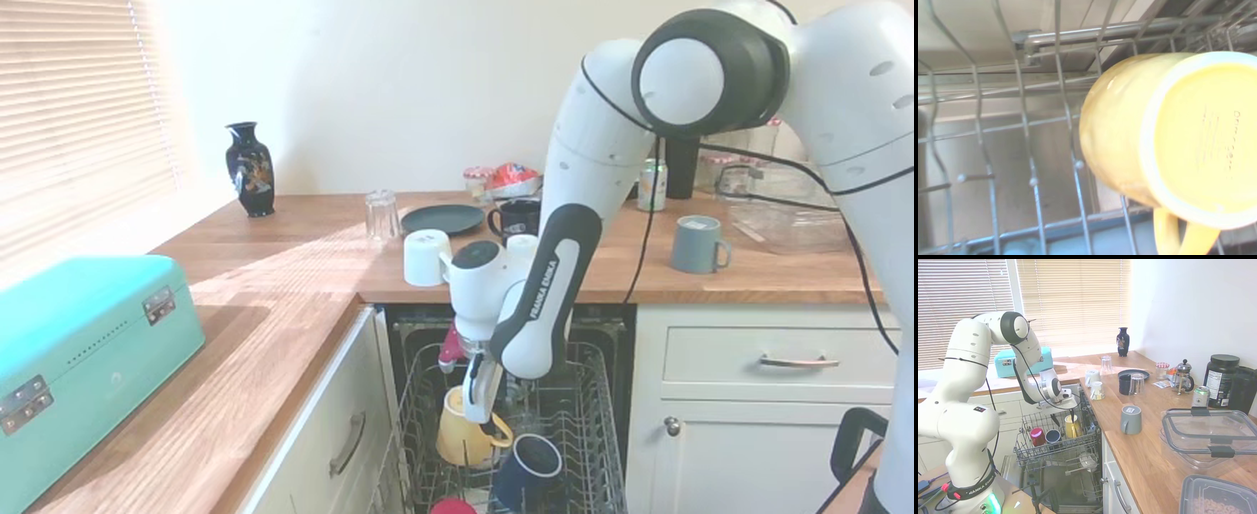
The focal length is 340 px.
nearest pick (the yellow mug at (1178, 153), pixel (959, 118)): the yellow mug at (1178, 153)
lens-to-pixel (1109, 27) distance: 260 mm
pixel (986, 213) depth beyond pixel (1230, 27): 220 mm
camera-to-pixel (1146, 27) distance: 260 mm
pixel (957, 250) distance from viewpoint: 246 mm
